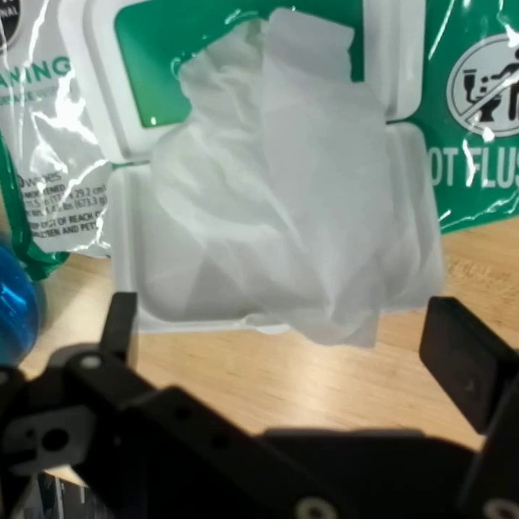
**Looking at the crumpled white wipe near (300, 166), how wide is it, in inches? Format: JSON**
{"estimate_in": 2.6}

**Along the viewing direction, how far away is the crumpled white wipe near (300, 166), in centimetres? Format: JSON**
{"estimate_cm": 15.2}

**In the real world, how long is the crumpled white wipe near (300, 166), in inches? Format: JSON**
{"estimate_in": 4.0}

